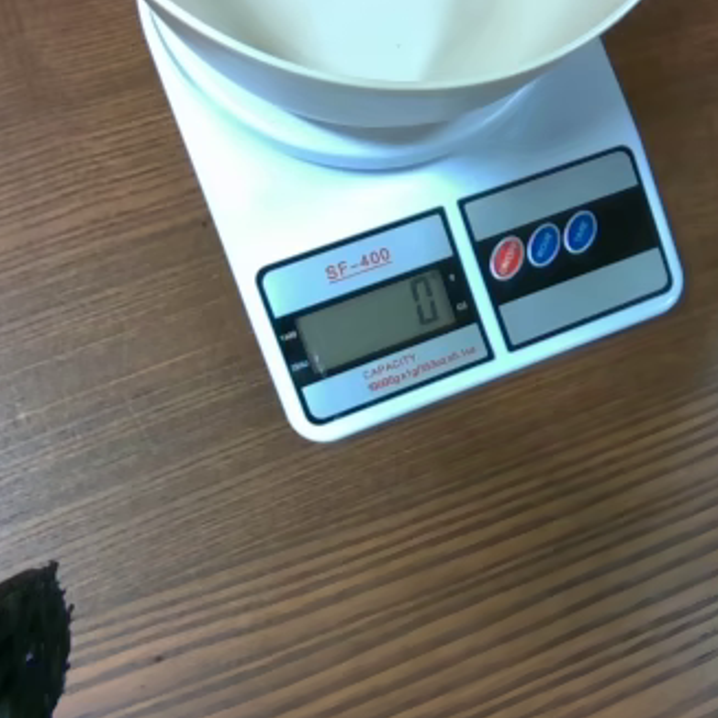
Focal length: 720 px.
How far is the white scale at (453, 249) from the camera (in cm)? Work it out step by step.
Real size ≈ 14.9 cm
Edge pixels: (218, 228), (616, 82)
Size in the image = √((616 - 218)² + (228 - 82)²) = 424 px
Distance = focal length × real size / size in the image = 720 × 14.9 / 424 = 25.3 cm
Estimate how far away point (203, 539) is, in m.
0.246
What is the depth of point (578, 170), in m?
0.252
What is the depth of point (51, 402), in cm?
24.2
